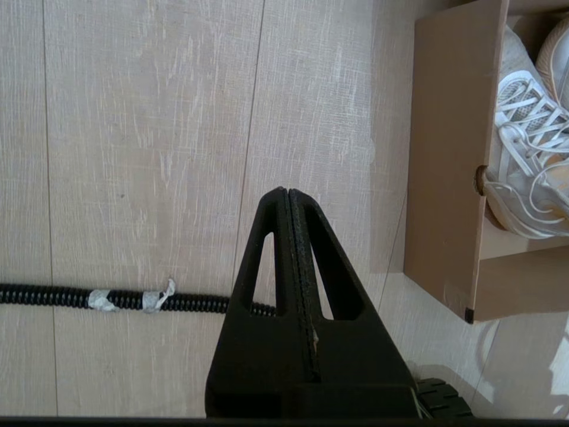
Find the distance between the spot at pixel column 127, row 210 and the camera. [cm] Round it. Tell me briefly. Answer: 41 centimeters or so.
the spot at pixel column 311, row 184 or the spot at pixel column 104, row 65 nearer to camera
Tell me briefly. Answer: Should be the spot at pixel column 104, row 65.
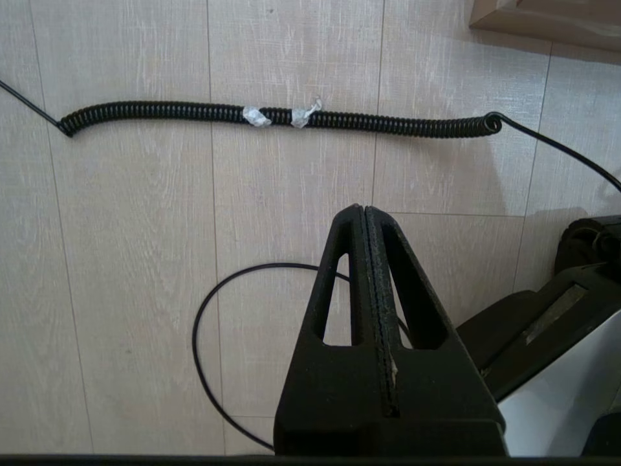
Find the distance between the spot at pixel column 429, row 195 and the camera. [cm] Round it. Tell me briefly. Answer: 55 centimeters or so.
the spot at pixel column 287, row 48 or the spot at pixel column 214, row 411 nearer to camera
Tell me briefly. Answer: Should be the spot at pixel column 287, row 48.
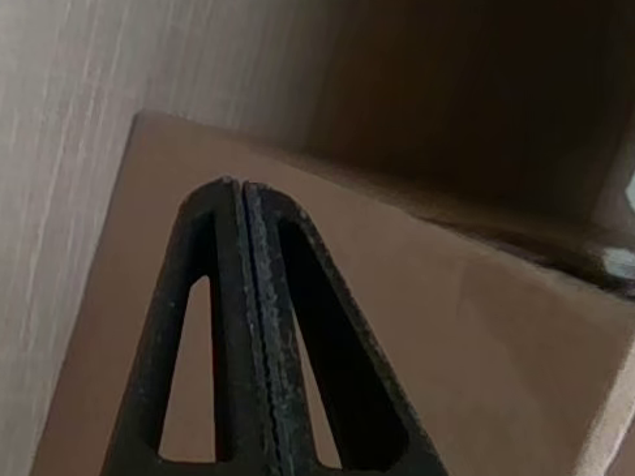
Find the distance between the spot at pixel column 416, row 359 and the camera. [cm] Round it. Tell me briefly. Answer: 17 centimeters or so.
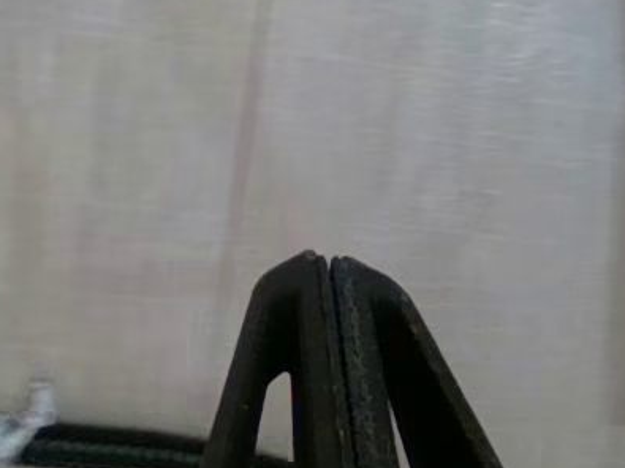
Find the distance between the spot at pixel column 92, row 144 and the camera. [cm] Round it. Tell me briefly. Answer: 42 centimeters or so.
